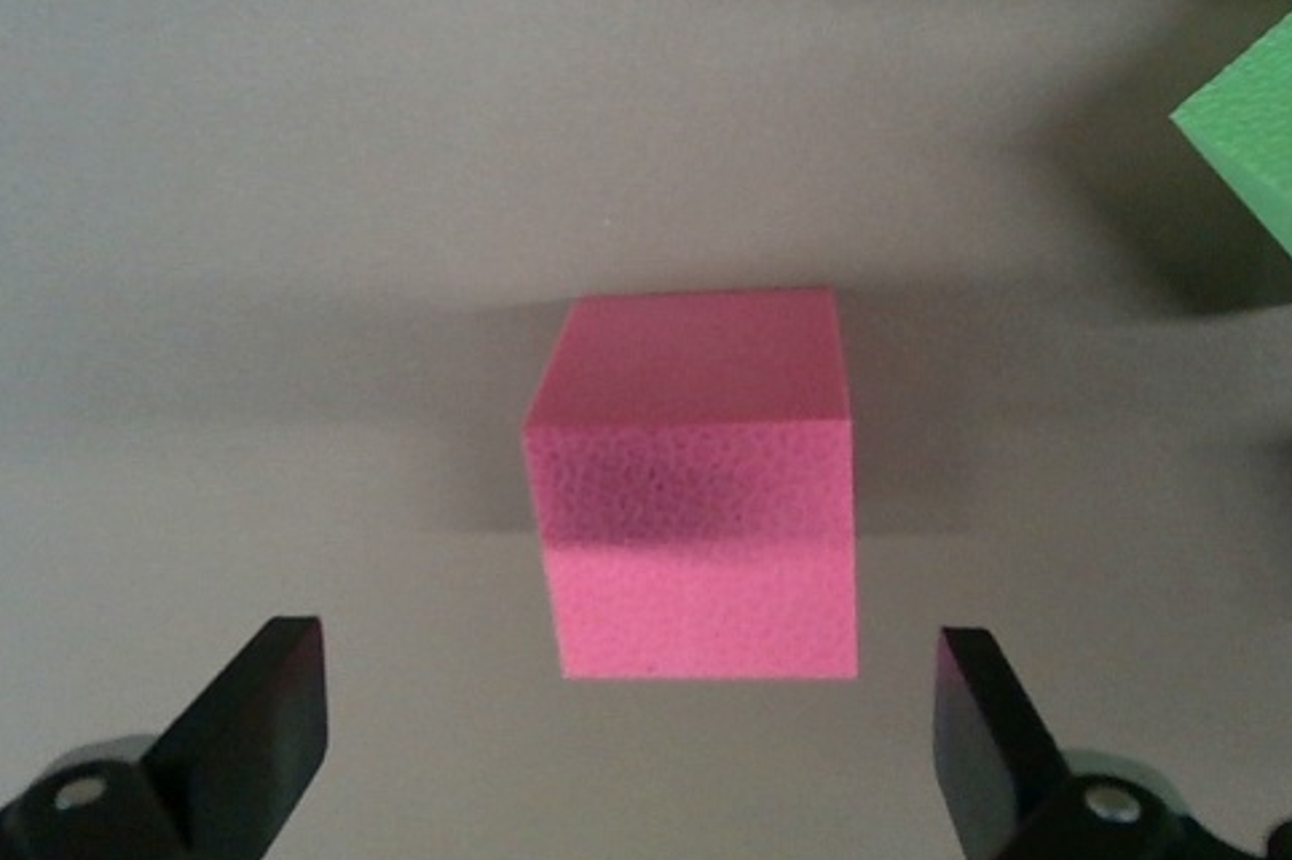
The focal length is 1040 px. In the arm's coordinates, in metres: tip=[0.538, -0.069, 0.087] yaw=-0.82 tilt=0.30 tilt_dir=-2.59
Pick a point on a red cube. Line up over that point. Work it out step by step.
Red cube: at (695, 480)
Going straight down, the gripper lands at: (653, 541)
Error right in the image ≈ 0.009 m
Error up in the image ≈ 0.014 m
Image right, in the arm's axes = (cos(yaw), sin(yaw)) = (cos(-0.82), sin(-0.82)) = (0.682, -0.731)
Image up, in the arm's axes = (-sin(yaw), cos(yaw)) = (0.731, 0.682)
Move = error right × image right + error up × image up = 0.009 × (0.682, -0.731) + 0.014 × (0.731, 0.682) = (0.016, 0.003) m
Target = tip + move = (0.538, -0.069) + (0.016, 0.003) = (0.554, -0.066) m
Distance to move = √(0.016² + 0.003²) = 0.016 m
Already lined up (within 0.02 m)? 0.016 < 0.02, so yes
